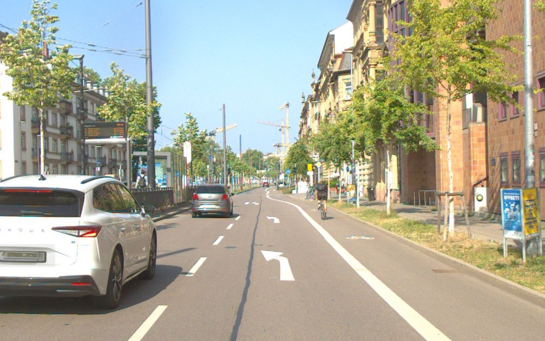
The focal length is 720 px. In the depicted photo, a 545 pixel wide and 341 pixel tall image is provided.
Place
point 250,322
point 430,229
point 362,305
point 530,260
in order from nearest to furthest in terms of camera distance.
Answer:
1. point 250,322
2. point 362,305
3. point 530,260
4. point 430,229

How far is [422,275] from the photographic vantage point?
1248 centimetres

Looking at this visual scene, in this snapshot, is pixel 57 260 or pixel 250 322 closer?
pixel 57 260

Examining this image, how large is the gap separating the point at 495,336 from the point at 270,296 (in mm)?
3438

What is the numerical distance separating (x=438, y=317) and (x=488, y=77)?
9.82 meters

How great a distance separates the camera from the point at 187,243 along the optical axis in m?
18.4

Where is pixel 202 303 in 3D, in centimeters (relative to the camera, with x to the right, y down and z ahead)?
(-91, 165, 938)

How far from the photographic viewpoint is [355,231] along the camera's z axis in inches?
912

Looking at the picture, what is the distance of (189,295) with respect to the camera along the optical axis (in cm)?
996

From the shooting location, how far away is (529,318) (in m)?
8.45

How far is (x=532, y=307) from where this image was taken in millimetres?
9281

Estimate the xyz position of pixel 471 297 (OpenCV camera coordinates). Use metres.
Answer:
(2.77, 1.68, 10.12)

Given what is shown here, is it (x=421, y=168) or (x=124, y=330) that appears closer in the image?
(x=124, y=330)

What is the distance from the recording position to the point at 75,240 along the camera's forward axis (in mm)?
7545

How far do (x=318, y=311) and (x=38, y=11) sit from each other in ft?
41.3

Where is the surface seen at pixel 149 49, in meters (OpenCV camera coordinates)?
(-5.74, -5.36, 33.51)

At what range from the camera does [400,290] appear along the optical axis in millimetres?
10749

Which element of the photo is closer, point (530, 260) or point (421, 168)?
point (530, 260)

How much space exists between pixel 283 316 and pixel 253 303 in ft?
3.17

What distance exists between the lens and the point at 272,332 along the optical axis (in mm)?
7616

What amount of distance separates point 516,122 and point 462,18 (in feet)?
17.7

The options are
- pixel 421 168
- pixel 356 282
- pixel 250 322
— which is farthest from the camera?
pixel 421 168

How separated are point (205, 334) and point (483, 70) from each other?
39.8 feet
